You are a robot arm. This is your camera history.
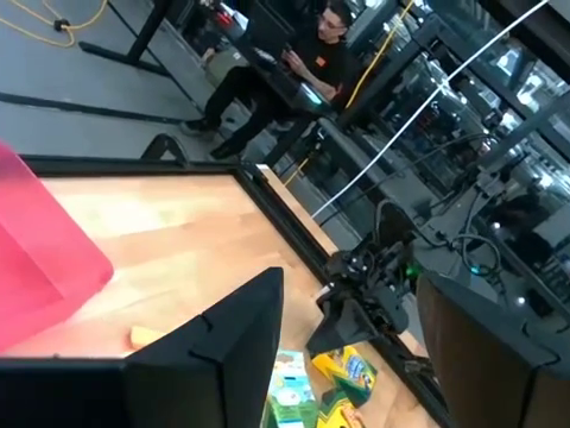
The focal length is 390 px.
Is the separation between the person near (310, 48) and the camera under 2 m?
no
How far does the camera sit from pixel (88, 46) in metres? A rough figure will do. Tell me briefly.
Estimated at 2.9 m.
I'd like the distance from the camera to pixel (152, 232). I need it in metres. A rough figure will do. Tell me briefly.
Roughly 0.6 m.
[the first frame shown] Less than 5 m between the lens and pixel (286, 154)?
yes
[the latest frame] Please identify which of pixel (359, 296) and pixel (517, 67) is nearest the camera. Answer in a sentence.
Pixel (359, 296) is closer to the camera.
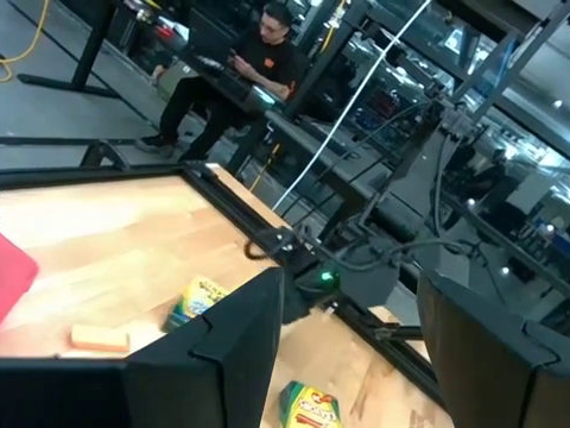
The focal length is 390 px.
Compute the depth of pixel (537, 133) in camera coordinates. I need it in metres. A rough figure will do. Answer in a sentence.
That's 3.1 m.
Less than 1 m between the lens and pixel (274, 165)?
no
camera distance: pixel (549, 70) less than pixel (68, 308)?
no
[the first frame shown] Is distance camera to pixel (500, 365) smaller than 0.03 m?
no
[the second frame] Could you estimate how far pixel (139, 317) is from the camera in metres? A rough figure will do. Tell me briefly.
Depth: 0.5 m.
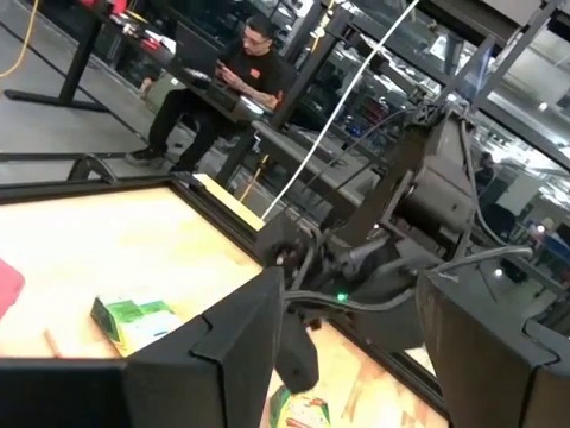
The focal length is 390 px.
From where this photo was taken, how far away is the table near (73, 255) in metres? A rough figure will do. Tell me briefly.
About 0.5 m from the camera.
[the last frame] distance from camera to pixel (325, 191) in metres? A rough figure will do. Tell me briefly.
Roughly 1.1 m.
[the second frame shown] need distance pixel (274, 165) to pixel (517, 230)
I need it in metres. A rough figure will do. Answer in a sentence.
It comes to 2.3 m.
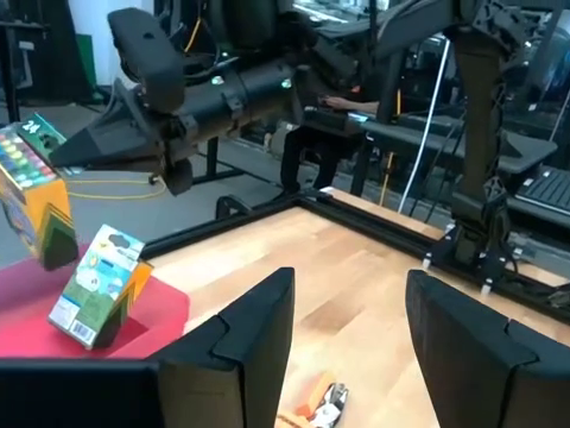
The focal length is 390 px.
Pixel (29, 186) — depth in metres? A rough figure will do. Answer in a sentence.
That's 0.3 m.
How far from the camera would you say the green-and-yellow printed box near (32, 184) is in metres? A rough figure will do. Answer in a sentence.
I'd estimate 0.3 m.
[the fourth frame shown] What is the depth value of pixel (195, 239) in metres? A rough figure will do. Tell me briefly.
Maybe 0.7 m.
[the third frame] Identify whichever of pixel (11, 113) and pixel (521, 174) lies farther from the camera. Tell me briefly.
Probably pixel (521, 174).
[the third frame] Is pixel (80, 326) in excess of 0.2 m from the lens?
yes
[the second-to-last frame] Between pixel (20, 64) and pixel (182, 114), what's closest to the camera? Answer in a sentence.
It looks like pixel (182, 114) is nearer.
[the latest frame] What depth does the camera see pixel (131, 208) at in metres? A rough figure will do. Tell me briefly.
About 2.8 m.
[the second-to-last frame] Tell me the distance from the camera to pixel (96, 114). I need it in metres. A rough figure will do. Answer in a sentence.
The depth is 3.3 m.
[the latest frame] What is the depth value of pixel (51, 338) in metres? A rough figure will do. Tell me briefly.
0.4 m.
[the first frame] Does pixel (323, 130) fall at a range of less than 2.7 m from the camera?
yes
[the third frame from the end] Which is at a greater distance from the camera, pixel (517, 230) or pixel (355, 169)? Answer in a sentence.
Pixel (517, 230) is farther.
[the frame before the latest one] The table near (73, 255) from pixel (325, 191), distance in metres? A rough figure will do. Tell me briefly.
Roughly 0.7 m in a straight line.
